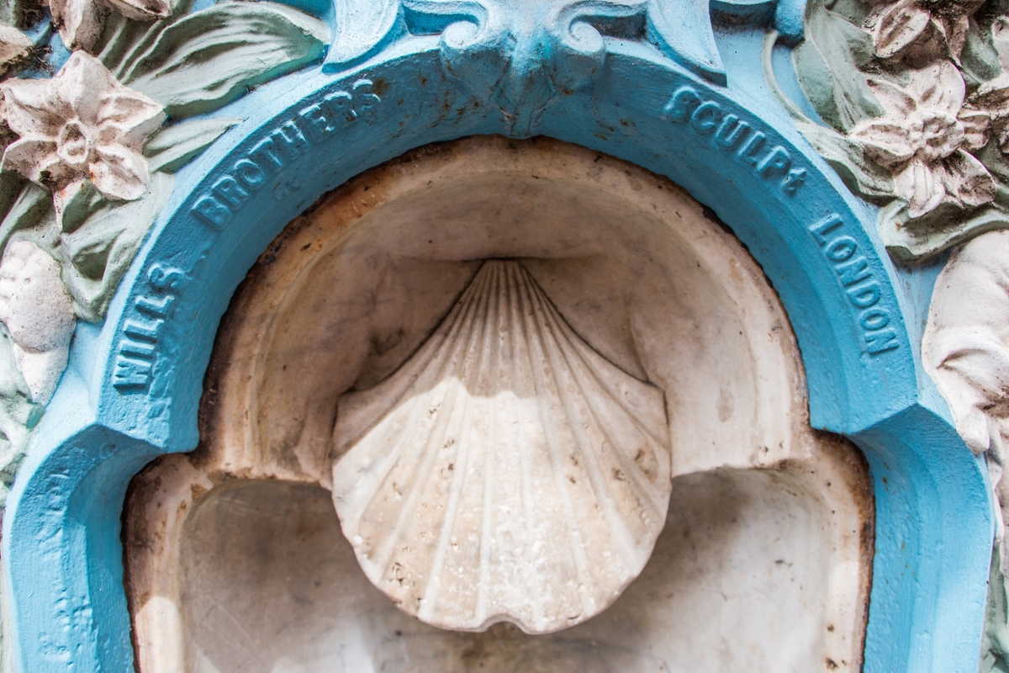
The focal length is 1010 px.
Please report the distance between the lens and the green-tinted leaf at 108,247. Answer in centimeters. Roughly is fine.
53 cm

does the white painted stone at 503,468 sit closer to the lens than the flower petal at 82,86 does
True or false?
False

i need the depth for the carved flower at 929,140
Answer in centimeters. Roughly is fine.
57 cm

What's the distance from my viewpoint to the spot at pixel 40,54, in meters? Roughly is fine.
0.55 m

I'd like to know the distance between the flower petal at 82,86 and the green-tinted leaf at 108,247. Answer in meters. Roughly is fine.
0.09 m

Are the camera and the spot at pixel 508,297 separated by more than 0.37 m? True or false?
True

